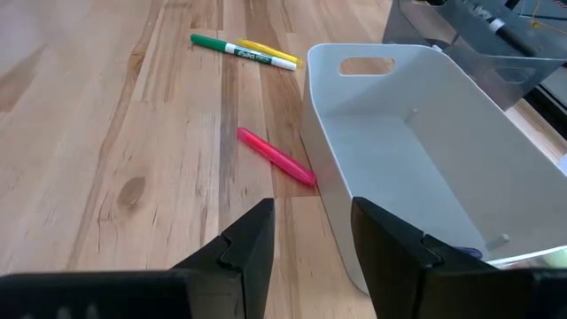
Find the left/right offset of the loose pink marker near (x=275, y=155) relative to the tips of the gripper.
Options: left by 23 mm | right by 23 mm
-> left by 23 mm
How far am I from the white bin near (x=416, y=151), measured at the fingertips?
Options: 351 mm | 219 mm
-> 219 mm
What's the depth to the loose pink marker near (x=275, y=155)?
Options: 253 mm | 553 mm
-> 253 mm
